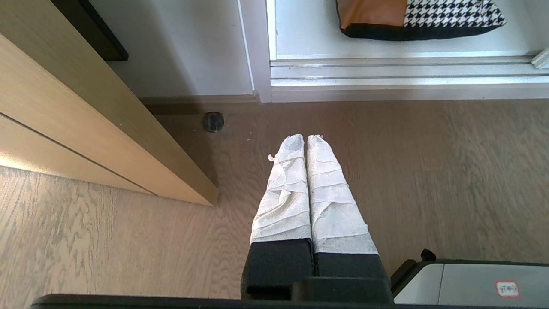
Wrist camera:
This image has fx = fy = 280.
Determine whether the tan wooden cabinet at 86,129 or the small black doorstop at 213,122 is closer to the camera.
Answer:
the tan wooden cabinet
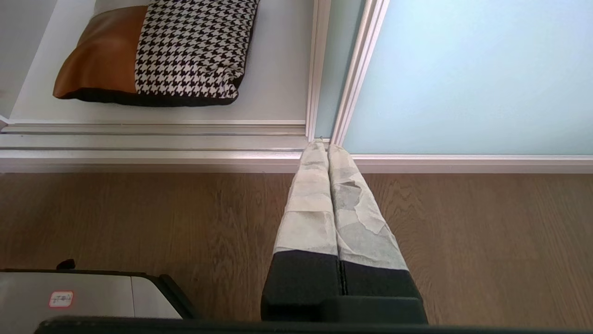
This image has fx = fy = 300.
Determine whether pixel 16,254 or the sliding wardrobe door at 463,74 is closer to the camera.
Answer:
the sliding wardrobe door at 463,74
